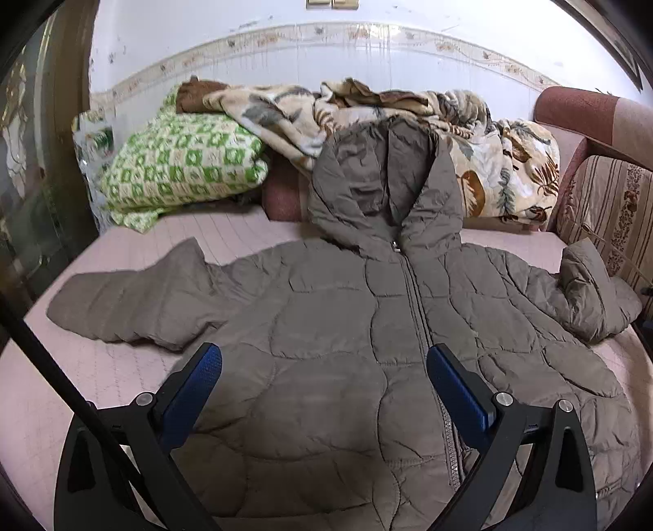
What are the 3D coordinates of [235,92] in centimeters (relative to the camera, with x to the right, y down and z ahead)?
(-20.6, -41.4, 44.3)

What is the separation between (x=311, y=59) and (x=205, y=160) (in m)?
0.520

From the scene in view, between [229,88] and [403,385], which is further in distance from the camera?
[229,88]

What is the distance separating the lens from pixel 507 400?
0.060 m

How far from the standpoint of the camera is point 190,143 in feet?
1.409

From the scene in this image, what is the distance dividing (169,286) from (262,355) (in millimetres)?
132

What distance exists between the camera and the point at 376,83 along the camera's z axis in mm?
630

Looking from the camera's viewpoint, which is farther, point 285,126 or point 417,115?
point 417,115

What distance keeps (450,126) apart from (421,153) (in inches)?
10.40

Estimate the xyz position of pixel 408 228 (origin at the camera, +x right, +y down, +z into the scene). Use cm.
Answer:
(13.4, -7.2, 38.6)

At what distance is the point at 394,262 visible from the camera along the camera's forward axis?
0.350m

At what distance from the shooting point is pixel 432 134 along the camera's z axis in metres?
0.385

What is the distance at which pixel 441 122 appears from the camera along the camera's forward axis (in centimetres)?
52.2

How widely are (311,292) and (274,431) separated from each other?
173mm

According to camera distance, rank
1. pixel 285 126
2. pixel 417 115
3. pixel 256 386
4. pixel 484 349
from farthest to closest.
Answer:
1. pixel 417 115
2. pixel 285 126
3. pixel 484 349
4. pixel 256 386

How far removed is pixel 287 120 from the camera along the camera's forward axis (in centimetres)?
45.2

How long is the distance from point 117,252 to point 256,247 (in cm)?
35.3

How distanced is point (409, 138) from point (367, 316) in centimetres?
35.0

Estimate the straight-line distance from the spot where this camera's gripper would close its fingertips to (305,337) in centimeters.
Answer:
11.3

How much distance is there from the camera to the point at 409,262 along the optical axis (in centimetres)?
35.5

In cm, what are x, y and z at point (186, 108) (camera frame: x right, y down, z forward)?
(-37.6, -44.6, 49.7)

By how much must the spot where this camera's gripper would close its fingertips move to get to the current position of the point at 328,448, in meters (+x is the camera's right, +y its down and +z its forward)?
(0.003, 0.087, 0.013)

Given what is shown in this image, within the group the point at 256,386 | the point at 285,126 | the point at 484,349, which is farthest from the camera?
the point at 285,126

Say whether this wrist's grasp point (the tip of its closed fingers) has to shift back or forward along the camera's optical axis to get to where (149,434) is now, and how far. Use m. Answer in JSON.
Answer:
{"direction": "back", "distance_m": 0.084}

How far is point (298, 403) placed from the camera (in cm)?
17.6

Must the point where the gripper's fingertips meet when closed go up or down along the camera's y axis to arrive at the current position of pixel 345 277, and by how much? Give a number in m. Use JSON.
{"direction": "up", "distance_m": 0.029}

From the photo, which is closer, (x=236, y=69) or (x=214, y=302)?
(x=214, y=302)
